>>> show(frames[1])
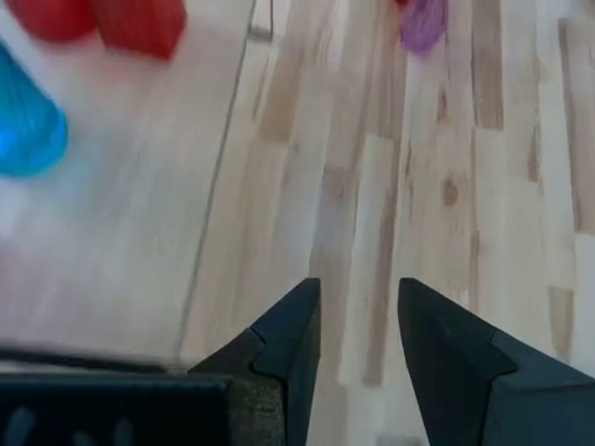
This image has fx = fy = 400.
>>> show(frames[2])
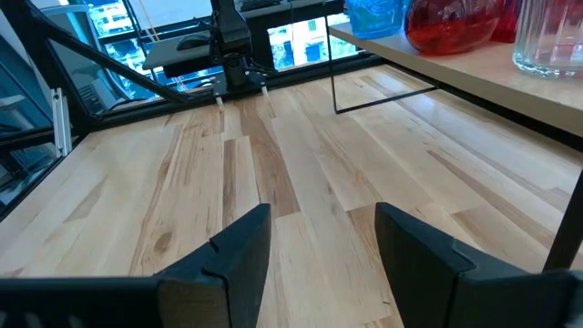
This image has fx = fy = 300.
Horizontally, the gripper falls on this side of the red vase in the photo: left
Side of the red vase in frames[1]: left.
